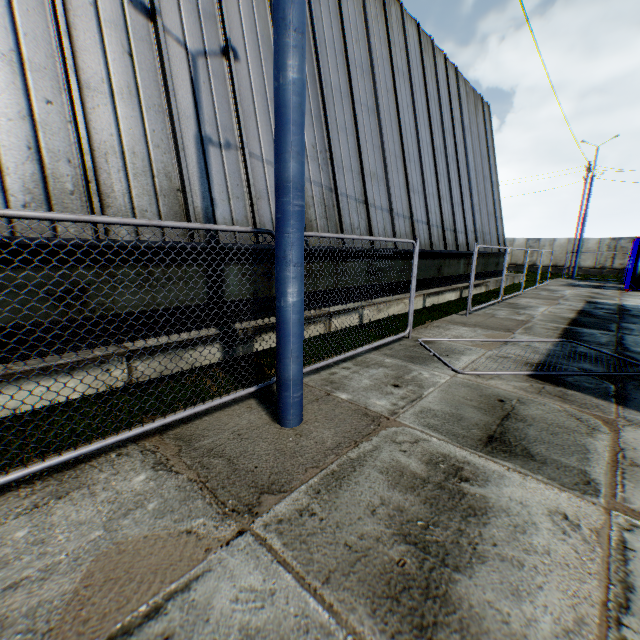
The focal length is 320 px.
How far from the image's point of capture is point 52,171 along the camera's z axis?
442 cm

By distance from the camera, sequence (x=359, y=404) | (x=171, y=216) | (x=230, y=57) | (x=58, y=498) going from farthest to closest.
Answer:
(x=230, y=57) > (x=171, y=216) > (x=359, y=404) > (x=58, y=498)

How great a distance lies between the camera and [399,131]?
464 inches

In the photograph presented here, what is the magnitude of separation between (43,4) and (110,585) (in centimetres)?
702

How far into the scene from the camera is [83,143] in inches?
181

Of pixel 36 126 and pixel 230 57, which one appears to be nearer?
pixel 36 126

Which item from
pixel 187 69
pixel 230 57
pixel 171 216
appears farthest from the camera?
pixel 230 57

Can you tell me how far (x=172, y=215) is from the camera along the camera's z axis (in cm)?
558

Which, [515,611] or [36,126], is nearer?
[515,611]

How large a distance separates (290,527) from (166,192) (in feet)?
18.0

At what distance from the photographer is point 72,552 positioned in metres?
2.07

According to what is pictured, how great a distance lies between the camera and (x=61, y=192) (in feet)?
14.7

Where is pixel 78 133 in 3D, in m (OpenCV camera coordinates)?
(-3.52, -2.72, 4.66)

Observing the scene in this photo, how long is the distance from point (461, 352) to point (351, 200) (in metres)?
5.47

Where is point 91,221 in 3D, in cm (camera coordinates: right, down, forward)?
(-185, -80, 260)

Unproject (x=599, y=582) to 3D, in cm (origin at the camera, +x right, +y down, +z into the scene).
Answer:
(170, 160, 195)

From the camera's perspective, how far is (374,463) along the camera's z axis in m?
3.00

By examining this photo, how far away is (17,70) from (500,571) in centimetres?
741

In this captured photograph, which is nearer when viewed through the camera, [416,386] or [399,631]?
[399,631]

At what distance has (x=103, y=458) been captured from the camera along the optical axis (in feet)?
9.82

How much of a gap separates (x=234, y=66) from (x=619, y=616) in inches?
356

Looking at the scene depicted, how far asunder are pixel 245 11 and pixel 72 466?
29.9ft

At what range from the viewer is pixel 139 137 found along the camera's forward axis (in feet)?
17.3
